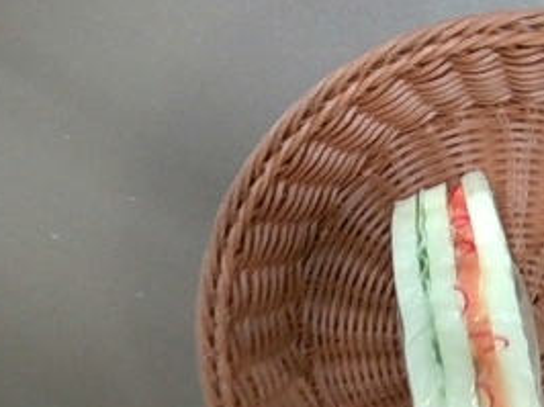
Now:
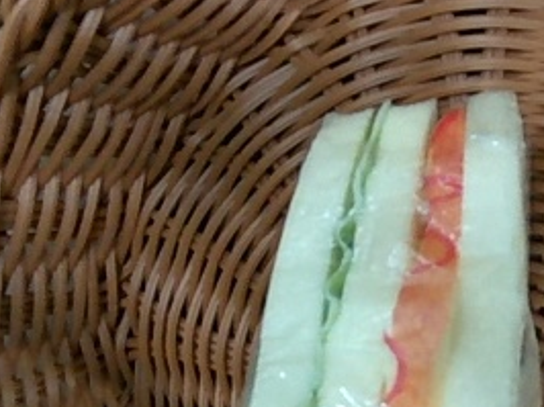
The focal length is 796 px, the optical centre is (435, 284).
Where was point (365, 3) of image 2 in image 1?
[397, 144]
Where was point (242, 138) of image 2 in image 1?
[349, 225]
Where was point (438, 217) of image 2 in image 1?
[462, 233]
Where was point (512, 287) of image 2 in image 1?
[503, 253]
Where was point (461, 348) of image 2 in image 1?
[488, 283]
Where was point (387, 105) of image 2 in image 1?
[422, 190]
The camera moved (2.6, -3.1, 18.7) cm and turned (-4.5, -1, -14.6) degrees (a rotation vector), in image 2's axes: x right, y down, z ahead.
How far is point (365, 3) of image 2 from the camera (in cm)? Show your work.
Same point in image 1: (397, 144)
Lens distortion: small
Corrected for the turn = (397, 144) rotated by (4.5, 1, 14.6) degrees = (455, 76)
Parallax in x = 455 − 365 = 90 px
Pixels from centre = 455 − 435 = 20 px
Depth = (focal length × move right − pixels from centre × move ahead) ÷ parallax = (796 × 2.6 − 20 × 18.7) ÷ 90 = (2069.6 − 374) ÷ 90 = 1695.6 ÷ 90 = 18.8 cm
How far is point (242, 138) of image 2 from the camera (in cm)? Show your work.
Same point in image 1: (349, 225)
Lens distortion: small
Corrected for the turn = (349, 225) rotated by (4.5, 1, 14.6) degrees = (388, 144)
Parallax in x = 388 − 242 = 146 px
Pixels from centre = 388 − 435 = -47 px
Depth = (focal length × move right − pixels from centre × move ahead) ÷ parallax = (796 × 2.6 − (-47) × 18.7) ÷ 146 = (2069.6 − (-878.9)) ÷ 146 = 2948.5 ÷ 146 = 20.2 cm
